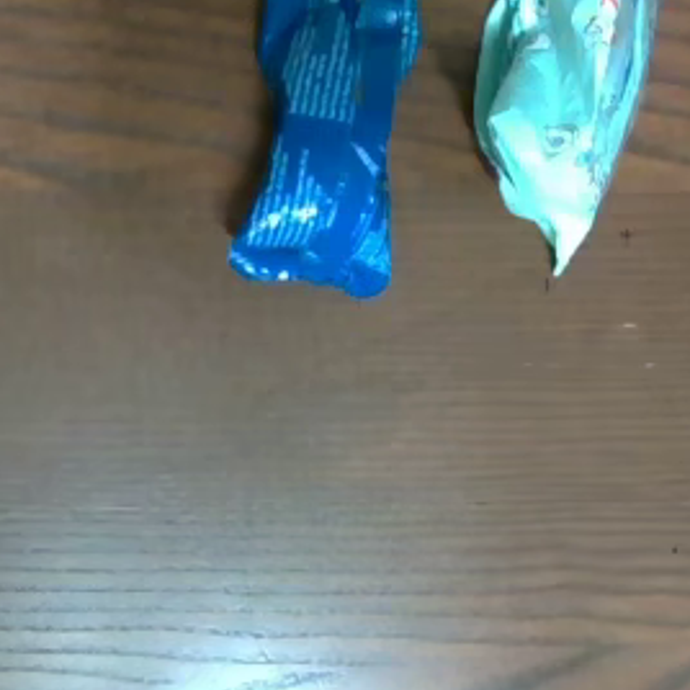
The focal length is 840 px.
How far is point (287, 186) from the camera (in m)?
0.27
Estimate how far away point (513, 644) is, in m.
0.33
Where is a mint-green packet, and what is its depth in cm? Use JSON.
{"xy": [575, 11], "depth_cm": 28.1}
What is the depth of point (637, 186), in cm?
32.6
